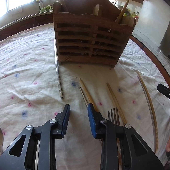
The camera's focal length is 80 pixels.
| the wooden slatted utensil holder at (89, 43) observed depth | 13.9 cm. |
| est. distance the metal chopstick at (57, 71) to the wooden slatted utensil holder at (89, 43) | 8.6 cm. |
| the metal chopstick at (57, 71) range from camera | 15.9 cm. |
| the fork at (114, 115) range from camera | 13.1 cm. |
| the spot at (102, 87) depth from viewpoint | 16.0 cm. |
